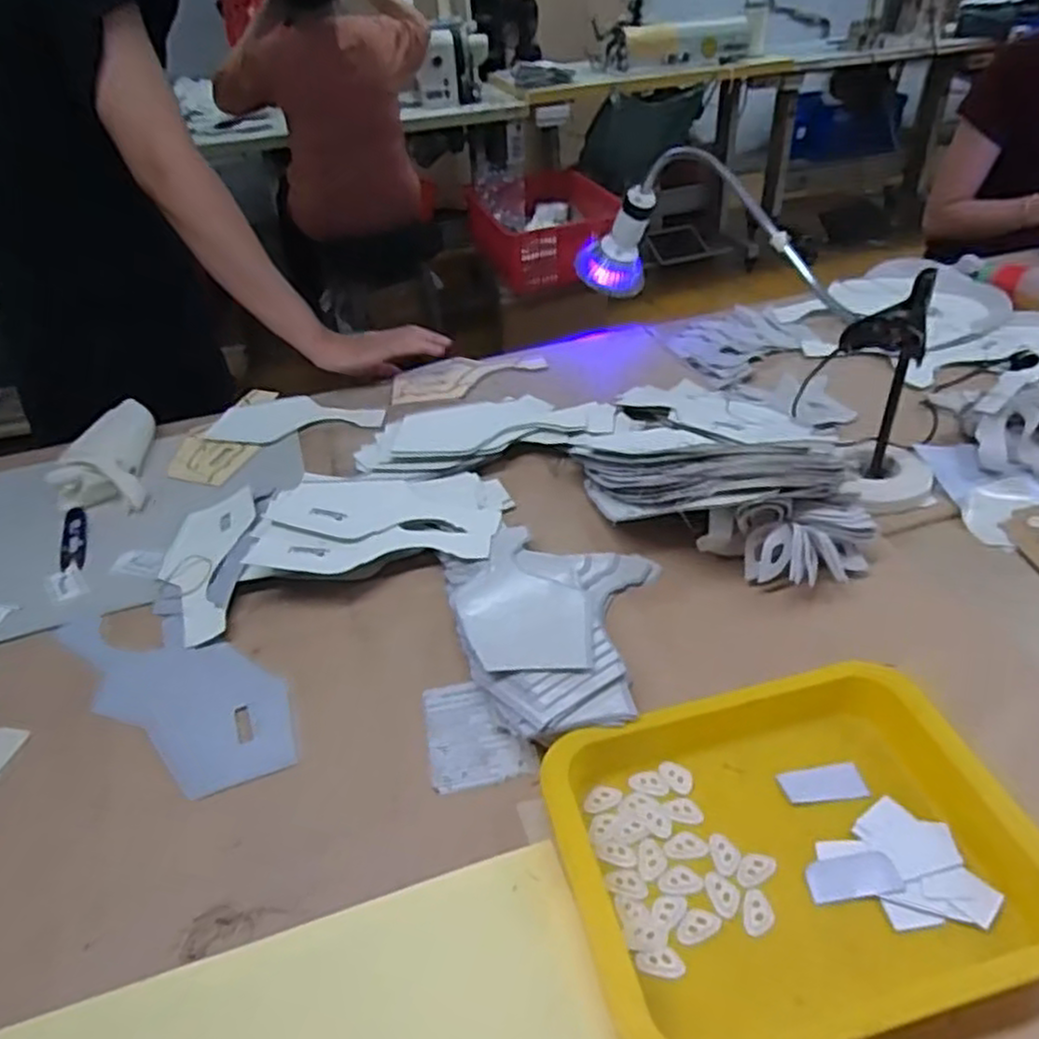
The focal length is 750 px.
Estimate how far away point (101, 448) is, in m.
0.81
